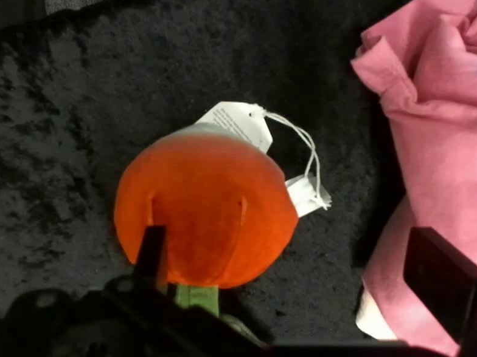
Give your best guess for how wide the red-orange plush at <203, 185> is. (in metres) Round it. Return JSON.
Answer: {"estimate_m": 0.08}
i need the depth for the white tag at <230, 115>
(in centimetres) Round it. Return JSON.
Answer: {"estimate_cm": 23}
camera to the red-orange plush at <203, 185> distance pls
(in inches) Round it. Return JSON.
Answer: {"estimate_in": 7}
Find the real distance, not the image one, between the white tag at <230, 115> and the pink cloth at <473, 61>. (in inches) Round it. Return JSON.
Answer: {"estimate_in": 4}
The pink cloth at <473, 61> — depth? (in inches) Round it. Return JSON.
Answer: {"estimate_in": 7}
